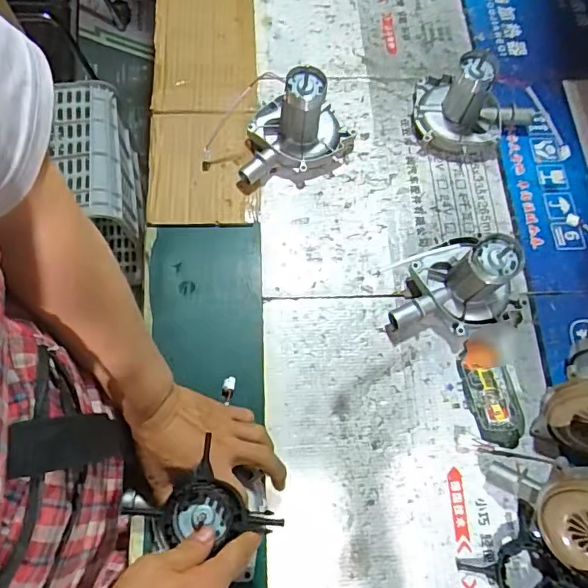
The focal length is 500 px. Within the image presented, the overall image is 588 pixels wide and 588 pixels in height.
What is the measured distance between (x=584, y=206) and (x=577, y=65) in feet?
0.830

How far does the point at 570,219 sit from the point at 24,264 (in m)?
0.638

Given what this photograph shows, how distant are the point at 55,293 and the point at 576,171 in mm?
674

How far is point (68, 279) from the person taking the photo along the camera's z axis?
33.2 cm

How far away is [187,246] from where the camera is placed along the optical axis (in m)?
0.625

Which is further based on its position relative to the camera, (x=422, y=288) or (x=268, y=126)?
(x=268, y=126)

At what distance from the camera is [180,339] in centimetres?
58.7

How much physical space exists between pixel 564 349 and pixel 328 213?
1.076ft

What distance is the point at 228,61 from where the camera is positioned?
0.772m

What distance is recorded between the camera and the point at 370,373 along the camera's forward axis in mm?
573

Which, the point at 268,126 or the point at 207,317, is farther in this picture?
the point at 268,126

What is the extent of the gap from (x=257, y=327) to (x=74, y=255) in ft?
0.957

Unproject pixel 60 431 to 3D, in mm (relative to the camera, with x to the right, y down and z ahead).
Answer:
(-133, 79, 286)

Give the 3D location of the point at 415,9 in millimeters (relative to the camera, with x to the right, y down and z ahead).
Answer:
(200, -470, 826)

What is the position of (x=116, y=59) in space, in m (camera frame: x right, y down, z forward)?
(-0.682, -0.900, 1.926)

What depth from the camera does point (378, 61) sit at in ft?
2.549

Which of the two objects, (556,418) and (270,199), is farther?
(270,199)

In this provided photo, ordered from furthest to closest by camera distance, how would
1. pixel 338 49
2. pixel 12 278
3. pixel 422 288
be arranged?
pixel 338 49, pixel 422 288, pixel 12 278

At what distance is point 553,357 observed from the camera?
58.7cm

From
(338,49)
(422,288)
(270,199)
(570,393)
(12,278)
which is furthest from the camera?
(338,49)

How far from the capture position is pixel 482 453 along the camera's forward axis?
543 millimetres

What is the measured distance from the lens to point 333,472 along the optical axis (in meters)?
0.531

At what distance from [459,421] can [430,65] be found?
533 mm
